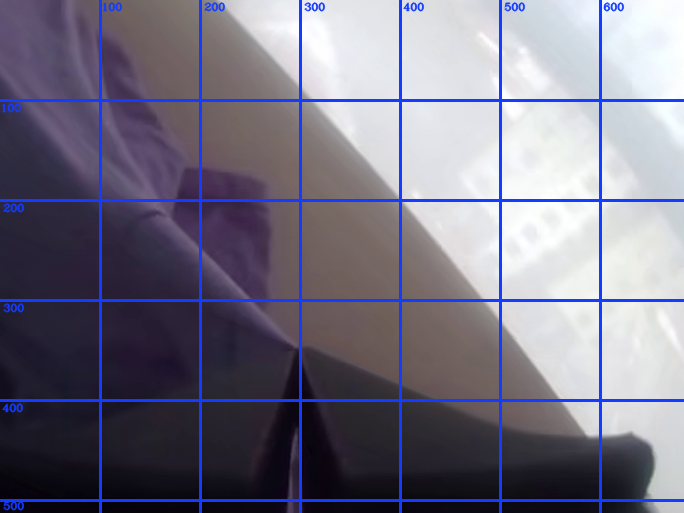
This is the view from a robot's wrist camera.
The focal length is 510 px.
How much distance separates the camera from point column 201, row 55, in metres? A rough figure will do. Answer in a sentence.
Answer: Measured from the camera, point column 201, row 55 is 0.41 m away.
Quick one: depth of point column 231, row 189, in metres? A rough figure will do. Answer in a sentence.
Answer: The scene depth at point column 231, row 189 is 0.34 m.
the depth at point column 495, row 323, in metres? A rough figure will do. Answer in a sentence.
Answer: Relative to the camera, point column 495, row 323 sits at a depth of 0.44 m.
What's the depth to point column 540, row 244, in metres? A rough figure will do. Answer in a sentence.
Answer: Along the camera's viewing axis, point column 540, row 244 is 0.63 m out.
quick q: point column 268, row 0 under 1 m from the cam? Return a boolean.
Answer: true
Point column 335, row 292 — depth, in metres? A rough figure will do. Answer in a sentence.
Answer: The camera sees point column 335, row 292 at a depth of 0.36 m.
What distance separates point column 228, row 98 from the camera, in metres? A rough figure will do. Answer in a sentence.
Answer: The camera sees point column 228, row 98 at a depth of 0.40 m.
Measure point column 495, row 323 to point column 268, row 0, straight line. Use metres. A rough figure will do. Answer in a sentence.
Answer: The distance of point column 495, row 323 from point column 268, row 0 is about 0.59 m.
